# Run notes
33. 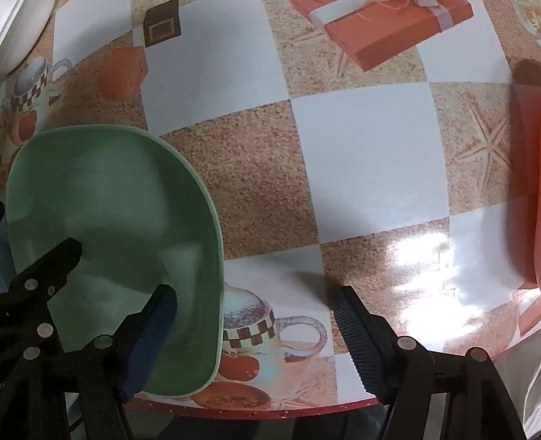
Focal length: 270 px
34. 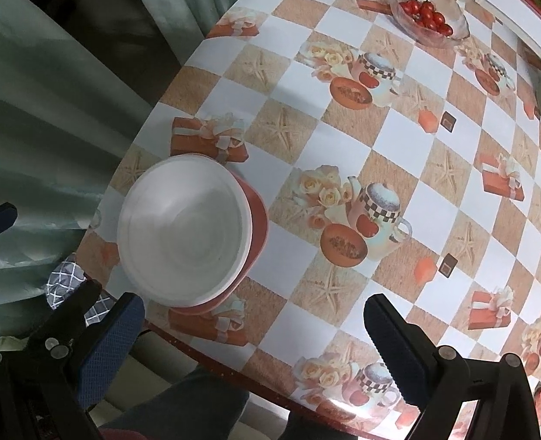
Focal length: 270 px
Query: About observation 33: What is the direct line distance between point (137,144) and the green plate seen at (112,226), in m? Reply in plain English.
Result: Around 0.051 m.
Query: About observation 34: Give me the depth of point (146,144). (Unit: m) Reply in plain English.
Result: 0.291 m from the camera.
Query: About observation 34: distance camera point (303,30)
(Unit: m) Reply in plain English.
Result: Maybe 0.286 m.
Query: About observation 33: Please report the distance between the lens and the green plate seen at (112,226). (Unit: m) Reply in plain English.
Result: It's 0.132 m away.
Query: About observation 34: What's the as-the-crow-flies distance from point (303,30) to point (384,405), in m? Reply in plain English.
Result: Estimated: 0.488 m.
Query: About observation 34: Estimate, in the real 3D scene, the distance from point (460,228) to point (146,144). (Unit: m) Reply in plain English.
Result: 0.393 m or so.
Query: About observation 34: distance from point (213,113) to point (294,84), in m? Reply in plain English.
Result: Straight line: 0.101 m.
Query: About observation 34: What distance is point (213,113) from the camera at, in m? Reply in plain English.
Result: Roughly 0.287 m.
